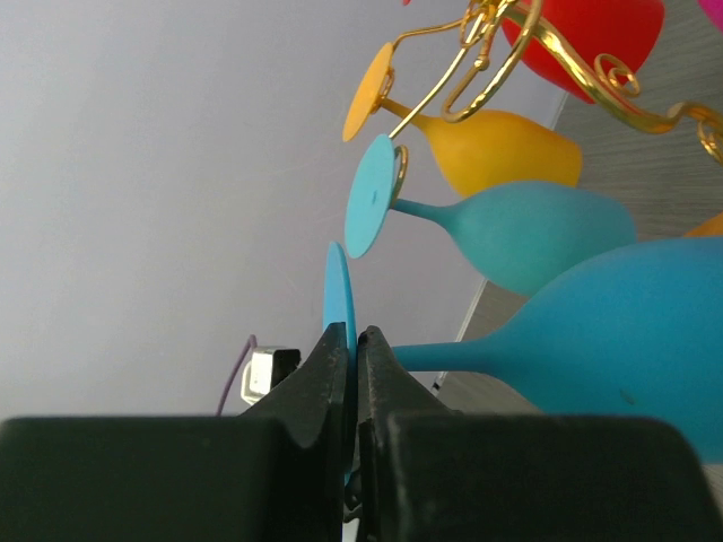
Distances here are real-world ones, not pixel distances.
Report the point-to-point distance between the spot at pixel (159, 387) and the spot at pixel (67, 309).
around 6.7 in
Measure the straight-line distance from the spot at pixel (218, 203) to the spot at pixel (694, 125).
around 23.4 in
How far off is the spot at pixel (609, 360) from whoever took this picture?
around 5.6 in
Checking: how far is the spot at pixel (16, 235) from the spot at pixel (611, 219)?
around 27.8 in
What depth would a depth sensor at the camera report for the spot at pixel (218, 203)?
around 28.1 in
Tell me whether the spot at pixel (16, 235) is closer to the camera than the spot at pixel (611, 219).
nope
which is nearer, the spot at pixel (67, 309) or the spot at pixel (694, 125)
the spot at pixel (694, 125)
